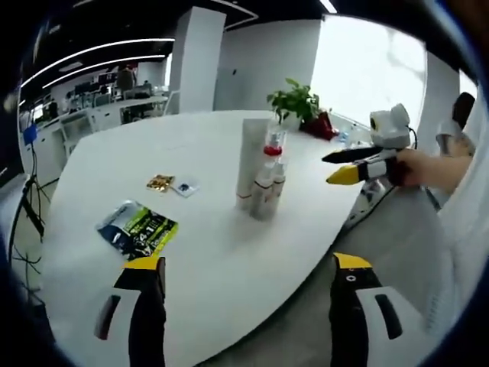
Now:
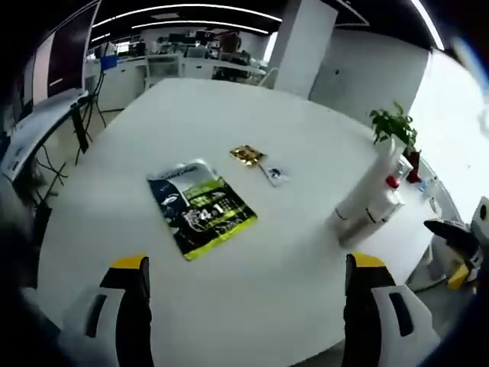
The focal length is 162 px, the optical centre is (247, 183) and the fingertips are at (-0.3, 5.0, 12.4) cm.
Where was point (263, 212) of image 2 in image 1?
[181, 218]
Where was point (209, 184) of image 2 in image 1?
[138, 215]
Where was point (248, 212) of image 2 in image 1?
[171, 223]
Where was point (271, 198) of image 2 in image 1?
[186, 206]
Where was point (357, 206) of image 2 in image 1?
[250, 182]
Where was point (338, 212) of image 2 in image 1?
[238, 194]
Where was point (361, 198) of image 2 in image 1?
[249, 175]
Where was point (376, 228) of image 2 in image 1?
[278, 191]
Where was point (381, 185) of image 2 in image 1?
[262, 157]
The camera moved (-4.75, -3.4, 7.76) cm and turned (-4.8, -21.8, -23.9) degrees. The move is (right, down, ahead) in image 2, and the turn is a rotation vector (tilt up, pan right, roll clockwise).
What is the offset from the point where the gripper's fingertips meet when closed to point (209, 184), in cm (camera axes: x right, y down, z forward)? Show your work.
In image 1: (138, 215)
Lens distortion: too large to triangulate
Depth by eye ≈ 25.9 cm
Right of the camera ≈ -6.3 cm
Down from the camera ≈ 0.2 cm
Offset = (right, down, depth) - fingertips = (-6.3, 0.2, 25.9) - (-0.3, 5.0, 12.4) = (-6.0, -4.8, 13.5) cm
Between the fingers? no
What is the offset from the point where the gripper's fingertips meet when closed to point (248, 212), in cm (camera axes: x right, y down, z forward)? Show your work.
In image 1: (171, 223)
Lens distortion: small
Corrected for the turn = (171, 223) rotated by (4.8, 21.8, 23.9) degrees = (231, 187)
Disparity in y = 187 - 212 = -25 px
Pixels from centre = 187 - 183 = 4 px
Depth = (focal length · move down - pixels from centre · move ahead) / disparity = (162 · (-3.4) - 4 · 7.76) / (-25) = (-550.8 - 31.04) / (-25) = -581.84 / (-25) = 23.3 cm
Right of the camera = (x - centre x) · depth / focal length = (248 - 247) · 23.3 / 162 = 0.1 cm
Down from the camera = (y - centre y) · depth / focal length = (212 - 183) · 23.3 / 162 = 4.2 cm
Offset = (right, down, depth) - fingertips = (0.1, 4.2, 23.3) - (-0.3, 5.0, 12.4) = (0.4, -0.8, 10.9) cm
Between the fingers? no
